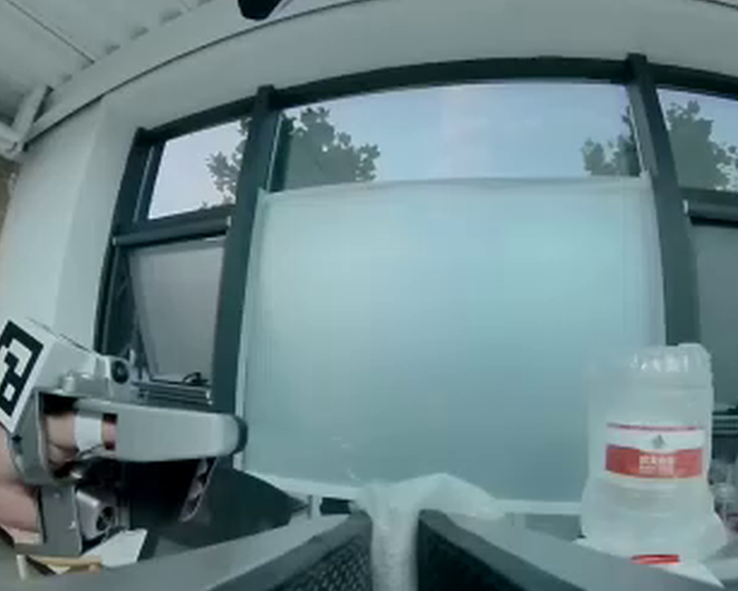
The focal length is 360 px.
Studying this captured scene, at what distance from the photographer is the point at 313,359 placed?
1.427 meters

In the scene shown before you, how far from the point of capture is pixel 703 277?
1.035 m

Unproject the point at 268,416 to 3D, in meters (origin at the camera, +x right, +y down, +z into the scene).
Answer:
(-0.429, 0.503, 1.447)

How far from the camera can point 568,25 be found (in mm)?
1189

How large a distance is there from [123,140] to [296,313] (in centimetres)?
160.5

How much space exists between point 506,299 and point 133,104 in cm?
222.7

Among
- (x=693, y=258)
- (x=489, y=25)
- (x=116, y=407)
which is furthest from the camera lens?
(x=489, y=25)

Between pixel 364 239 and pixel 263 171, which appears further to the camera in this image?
pixel 263 171

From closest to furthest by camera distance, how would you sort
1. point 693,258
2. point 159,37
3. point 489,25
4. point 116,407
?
point 116,407 < point 693,258 < point 489,25 < point 159,37

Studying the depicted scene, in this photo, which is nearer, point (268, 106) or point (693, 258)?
point (693, 258)

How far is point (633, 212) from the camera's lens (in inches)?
45.71

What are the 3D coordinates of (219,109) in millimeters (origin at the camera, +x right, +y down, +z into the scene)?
(-816, -1027, 1846)

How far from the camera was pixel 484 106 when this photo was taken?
57.31 inches

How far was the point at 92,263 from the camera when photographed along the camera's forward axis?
174.7 cm

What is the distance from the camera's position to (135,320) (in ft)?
5.951

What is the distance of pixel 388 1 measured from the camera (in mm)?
1261

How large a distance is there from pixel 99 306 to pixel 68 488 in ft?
6.732

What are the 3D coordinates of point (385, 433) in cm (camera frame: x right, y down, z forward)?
(6.0, 51.4, 128.5)

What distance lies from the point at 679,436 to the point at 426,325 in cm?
89.0

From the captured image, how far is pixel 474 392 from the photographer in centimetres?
121.4

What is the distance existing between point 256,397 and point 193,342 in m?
0.457

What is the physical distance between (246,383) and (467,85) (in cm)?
163.9

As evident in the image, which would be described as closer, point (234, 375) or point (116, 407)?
point (116, 407)
